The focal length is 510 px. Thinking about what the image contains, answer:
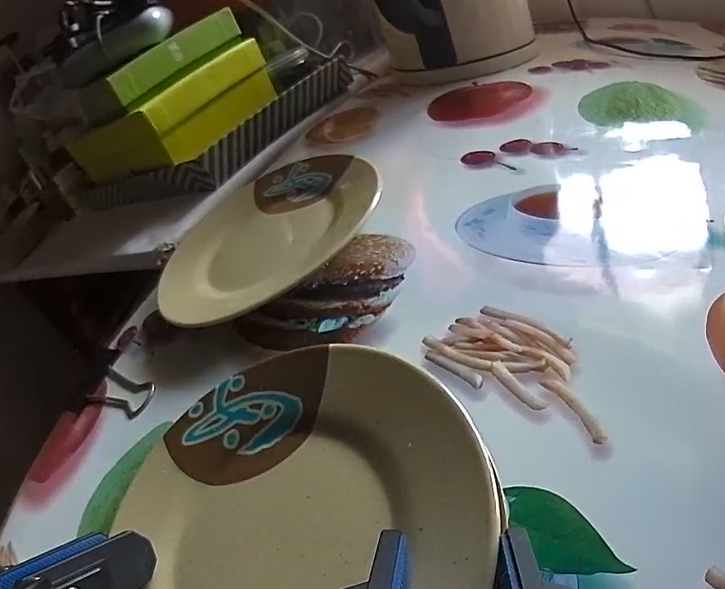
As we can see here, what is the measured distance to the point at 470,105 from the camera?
1.221 feet

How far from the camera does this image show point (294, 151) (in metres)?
0.425

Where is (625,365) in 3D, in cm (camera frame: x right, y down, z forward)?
(9.0, 2.2, 15.7)

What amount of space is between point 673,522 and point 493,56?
414 mm

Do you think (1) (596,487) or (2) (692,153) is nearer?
(1) (596,487)

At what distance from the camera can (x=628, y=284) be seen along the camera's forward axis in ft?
0.601

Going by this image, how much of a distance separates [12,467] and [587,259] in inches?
42.22

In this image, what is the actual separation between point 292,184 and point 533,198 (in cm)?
16.0

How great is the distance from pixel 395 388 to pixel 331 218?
6.05 inches

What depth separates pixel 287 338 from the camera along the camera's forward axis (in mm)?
239

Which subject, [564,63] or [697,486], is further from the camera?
[564,63]

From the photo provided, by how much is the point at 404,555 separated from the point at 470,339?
0.342ft

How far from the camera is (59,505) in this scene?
0.227m

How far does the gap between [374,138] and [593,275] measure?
23.2 cm

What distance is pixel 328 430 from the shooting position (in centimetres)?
16.4

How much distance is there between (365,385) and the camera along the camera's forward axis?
16.2cm

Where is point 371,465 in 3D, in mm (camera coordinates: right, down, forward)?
(2, 51, 147)

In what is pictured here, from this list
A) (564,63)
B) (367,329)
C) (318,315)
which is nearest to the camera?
(367,329)

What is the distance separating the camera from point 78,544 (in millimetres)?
151

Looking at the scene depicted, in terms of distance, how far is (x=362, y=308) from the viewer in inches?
9.16

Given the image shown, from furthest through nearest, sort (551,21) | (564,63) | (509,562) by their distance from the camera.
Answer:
(551,21), (564,63), (509,562)

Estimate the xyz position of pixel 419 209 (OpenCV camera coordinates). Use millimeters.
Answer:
(30, -47, 277)
